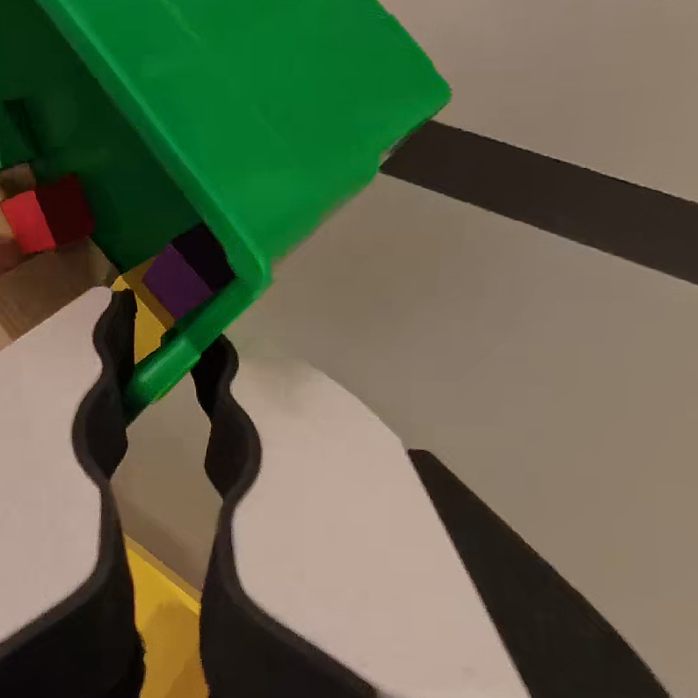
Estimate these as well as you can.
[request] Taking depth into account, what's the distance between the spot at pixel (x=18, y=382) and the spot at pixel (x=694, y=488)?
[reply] About 41.3 cm
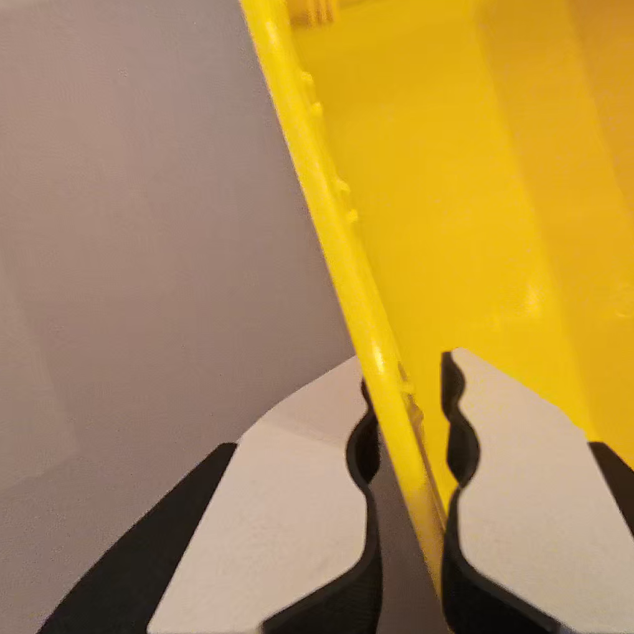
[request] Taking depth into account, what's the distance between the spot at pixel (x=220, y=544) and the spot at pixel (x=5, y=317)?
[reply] About 15.1 cm
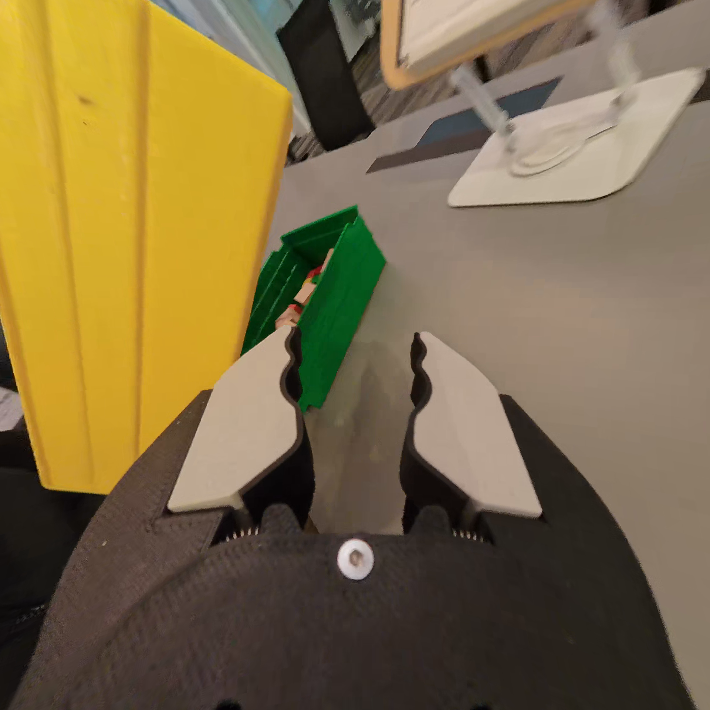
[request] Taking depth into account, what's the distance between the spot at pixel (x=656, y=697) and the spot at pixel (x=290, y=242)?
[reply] About 61.0 cm
